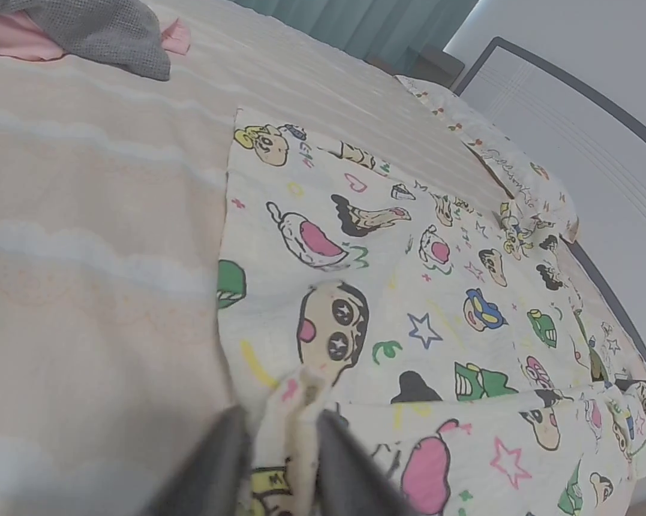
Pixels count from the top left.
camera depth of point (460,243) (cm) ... 30.4
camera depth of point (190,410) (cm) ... 8.4
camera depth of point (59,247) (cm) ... 9.0
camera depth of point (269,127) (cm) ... 22.6
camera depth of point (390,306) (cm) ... 17.6
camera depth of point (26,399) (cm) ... 5.8
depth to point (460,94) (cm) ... 132.6
